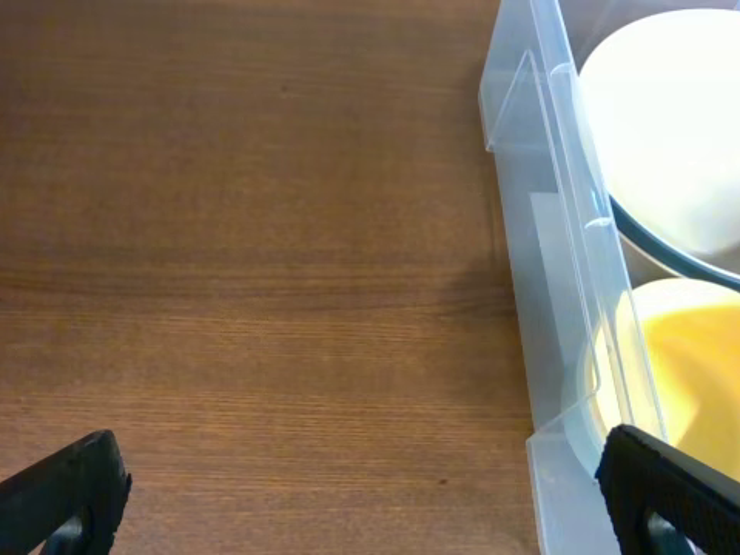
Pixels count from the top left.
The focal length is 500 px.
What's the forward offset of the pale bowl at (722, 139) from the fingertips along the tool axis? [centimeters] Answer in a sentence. Looking down the gripper's axis, the fingertips are behind the pale bowl at (722, 139) by 28.7cm.
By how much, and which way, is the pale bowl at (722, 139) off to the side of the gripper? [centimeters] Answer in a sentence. Lining my fingers up with the pale bowl at (722, 139) takes a sideways move of 25.0cm to the right.
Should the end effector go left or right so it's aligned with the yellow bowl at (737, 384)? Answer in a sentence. The yellow bowl at (737, 384) is positioned to the gripper's right.
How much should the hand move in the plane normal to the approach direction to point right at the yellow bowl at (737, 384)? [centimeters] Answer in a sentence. To center the yellow bowl at (737, 384) on the tool axis, the gripper moves 19.5cm to the right and 9.3cm down.
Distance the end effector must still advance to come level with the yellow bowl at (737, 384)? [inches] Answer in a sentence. Depth-wise, along the approach, the yellow bowl at (737, 384) lies in front of the fingers by 5.5in.
